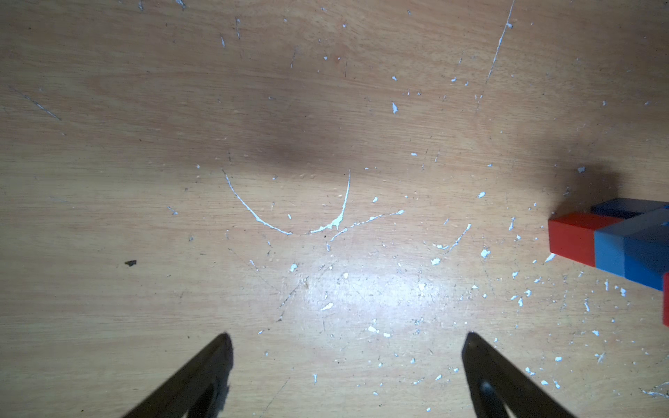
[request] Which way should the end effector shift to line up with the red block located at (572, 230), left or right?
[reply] Right
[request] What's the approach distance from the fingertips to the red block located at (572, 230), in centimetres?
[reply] 12 cm
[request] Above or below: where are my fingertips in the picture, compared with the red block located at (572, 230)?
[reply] Below
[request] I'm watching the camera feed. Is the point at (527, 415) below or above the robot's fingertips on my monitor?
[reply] Below
